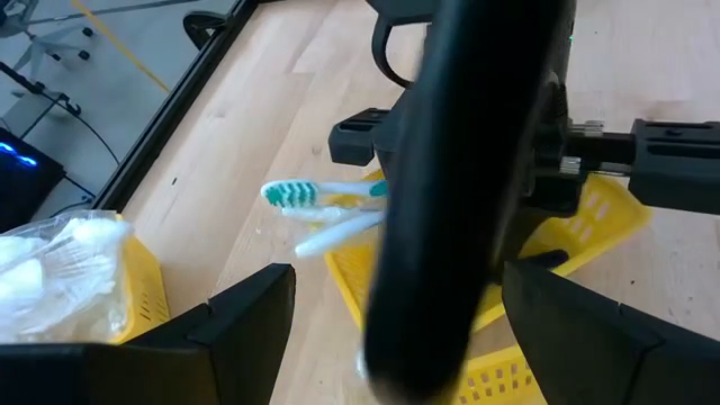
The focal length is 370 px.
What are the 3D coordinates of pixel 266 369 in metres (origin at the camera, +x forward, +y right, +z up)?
(0.083, -0.022, -0.037)

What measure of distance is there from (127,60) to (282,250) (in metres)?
2.947

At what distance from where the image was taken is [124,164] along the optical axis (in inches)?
15.22

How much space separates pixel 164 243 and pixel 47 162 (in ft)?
7.434

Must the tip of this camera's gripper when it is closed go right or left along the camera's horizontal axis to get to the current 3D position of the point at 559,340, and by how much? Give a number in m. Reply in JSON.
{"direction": "right", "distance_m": 0.033}

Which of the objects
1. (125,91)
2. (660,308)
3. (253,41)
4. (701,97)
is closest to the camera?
(660,308)

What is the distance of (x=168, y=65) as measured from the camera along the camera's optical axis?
2.324 m

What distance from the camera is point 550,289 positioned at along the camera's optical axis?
0.271 ft

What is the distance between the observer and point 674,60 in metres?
0.275

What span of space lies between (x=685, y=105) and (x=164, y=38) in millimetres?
3020

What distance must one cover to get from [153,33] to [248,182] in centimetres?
297.6

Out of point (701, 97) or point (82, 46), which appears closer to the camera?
point (701, 97)

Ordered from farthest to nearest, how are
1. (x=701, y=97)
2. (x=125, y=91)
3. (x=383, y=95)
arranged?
(x=125, y=91) → (x=383, y=95) → (x=701, y=97)

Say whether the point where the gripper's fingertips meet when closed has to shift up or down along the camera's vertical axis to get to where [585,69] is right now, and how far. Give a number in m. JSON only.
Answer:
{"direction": "up", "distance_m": 0.131}

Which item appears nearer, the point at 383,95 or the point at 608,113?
the point at 608,113

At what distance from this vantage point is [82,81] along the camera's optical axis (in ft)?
8.436

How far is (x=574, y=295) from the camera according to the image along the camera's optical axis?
7.8cm

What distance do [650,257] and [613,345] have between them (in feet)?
0.628

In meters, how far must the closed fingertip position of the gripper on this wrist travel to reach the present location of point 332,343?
0.152

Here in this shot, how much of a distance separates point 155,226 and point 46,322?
0.139 meters

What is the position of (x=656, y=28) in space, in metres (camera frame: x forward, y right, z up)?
(0.295, 0.240, 0.145)

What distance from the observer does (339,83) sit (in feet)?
1.236

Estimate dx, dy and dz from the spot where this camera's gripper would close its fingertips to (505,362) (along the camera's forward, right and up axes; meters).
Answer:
(0.048, 0.052, -0.049)

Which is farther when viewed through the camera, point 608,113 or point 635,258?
point 608,113

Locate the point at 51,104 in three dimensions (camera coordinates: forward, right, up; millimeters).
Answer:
(2252, -1948, 638)

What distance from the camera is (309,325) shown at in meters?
0.251

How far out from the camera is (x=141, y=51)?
2.547 m
